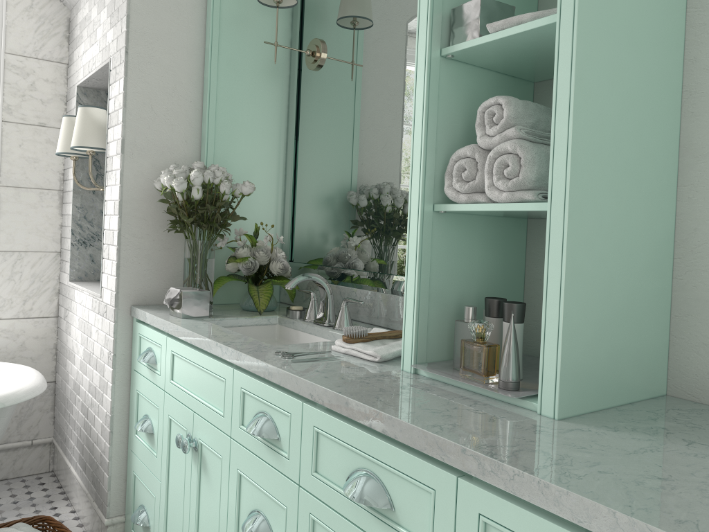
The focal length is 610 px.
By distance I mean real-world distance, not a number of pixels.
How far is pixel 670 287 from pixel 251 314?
164 cm

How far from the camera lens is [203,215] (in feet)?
8.61

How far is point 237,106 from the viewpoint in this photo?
2912 mm

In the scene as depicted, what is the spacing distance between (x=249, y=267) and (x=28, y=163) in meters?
1.78

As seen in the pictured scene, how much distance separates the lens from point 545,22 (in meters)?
1.37

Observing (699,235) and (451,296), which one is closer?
(699,235)

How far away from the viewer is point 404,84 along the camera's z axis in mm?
2363

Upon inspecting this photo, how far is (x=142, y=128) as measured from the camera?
2.71 metres

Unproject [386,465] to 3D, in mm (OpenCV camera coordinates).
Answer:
(65, 464, 1263)

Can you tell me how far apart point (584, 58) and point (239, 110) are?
1951mm

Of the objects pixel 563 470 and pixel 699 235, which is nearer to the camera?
pixel 563 470

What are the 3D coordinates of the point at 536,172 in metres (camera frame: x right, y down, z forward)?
(0.42, -0.16, 1.41)

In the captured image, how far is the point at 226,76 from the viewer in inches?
113

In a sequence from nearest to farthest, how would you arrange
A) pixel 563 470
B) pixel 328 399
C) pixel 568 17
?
1. pixel 563 470
2. pixel 568 17
3. pixel 328 399

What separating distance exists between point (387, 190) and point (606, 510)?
66.4 inches

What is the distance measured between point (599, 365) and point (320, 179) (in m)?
1.73

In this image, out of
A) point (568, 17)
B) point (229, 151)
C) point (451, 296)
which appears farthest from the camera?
point (229, 151)

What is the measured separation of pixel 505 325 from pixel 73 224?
2.73 metres

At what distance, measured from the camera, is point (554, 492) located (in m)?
0.93

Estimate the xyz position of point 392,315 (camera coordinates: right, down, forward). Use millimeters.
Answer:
(145, 290, 2363)

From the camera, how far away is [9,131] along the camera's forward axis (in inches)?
136

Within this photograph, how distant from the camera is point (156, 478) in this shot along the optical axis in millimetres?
2393
